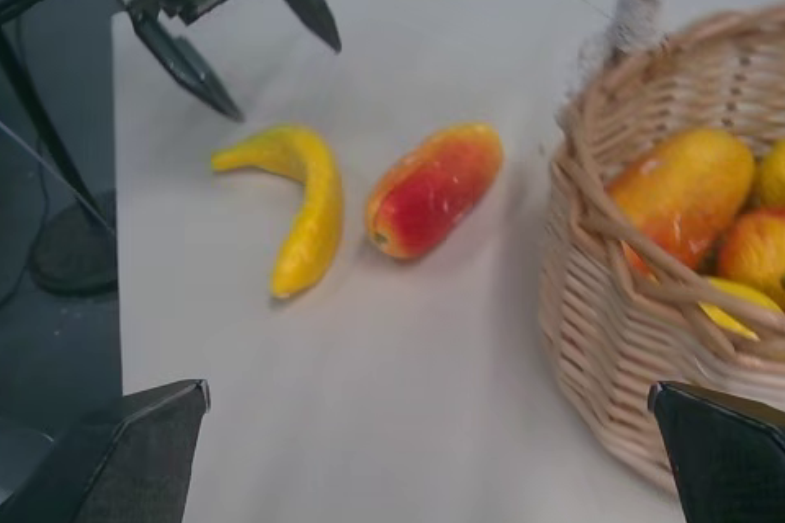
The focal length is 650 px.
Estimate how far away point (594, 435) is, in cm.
26.3
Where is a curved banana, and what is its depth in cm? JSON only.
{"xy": [293, 152], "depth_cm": 38.0}
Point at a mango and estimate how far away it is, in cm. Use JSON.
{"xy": [432, 188], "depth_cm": 32.3}
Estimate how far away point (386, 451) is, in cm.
27.5
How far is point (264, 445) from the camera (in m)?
0.29
